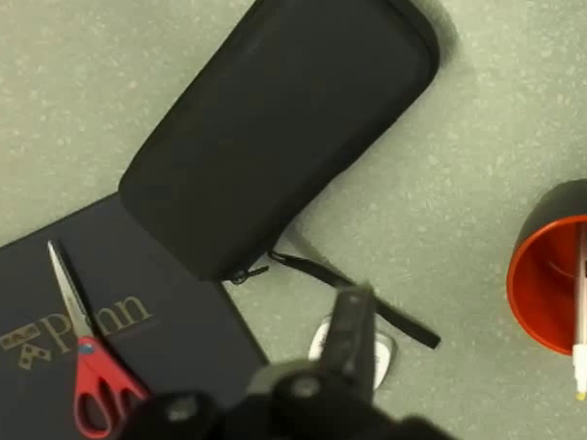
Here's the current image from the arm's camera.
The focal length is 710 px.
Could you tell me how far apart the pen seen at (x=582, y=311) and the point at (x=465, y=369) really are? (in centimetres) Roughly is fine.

15 cm.

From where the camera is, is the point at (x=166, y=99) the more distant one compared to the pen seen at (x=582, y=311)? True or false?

True.

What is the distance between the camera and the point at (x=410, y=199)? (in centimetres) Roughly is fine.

47 cm.

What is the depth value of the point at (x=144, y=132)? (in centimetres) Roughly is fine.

53 cm.

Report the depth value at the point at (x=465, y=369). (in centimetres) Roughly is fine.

51 cm.

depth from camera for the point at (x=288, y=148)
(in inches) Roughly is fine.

17 in.

